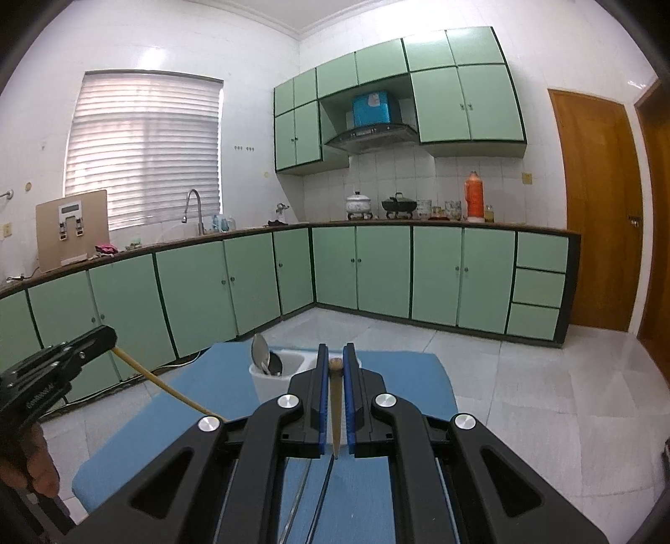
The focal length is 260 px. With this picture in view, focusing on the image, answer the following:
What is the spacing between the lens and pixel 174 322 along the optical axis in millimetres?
1371

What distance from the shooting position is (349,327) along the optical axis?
198.9cm

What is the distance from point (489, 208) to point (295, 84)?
2.23 meters

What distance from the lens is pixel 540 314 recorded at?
1285 millimetres

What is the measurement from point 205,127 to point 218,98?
373mm

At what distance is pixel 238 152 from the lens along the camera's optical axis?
213.2 cm

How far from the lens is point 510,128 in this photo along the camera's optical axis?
1.17 m

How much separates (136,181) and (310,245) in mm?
1641

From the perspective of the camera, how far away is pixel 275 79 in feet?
7.39

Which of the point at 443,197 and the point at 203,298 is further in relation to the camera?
the point at 443,197

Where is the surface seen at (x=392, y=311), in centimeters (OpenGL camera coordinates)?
(45.2, -20.8, -199.6)

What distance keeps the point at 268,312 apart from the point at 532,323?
195.3cm

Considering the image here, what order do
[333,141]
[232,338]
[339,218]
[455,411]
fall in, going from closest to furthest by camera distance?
[455,411]
[232,338]
[333,141]
[339,218]

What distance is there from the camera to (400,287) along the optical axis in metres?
1.90

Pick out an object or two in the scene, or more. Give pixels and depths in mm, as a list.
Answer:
- orange flask (474, 196): 1454 mm
- white utensil holder (268, 385): 324 mm

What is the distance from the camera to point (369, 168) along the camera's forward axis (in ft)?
7.79

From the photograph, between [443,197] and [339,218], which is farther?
[339,218]

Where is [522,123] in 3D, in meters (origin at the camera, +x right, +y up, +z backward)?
(1.249, 1.078, -1.104)
